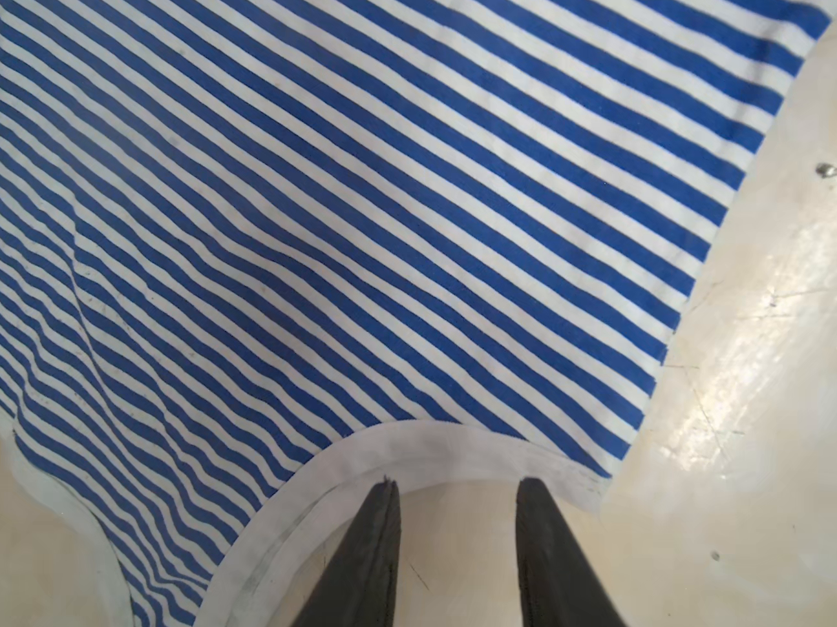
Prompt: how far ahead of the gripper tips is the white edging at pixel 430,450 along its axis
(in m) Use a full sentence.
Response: Depth-wise, along the approach, the white edging at pixel 430,450 lies in front of the fingers by 0.046 meters.

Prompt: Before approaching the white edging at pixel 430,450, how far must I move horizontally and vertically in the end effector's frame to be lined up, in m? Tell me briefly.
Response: The gripper should go 0.005 meters left and 0.032 meters down.

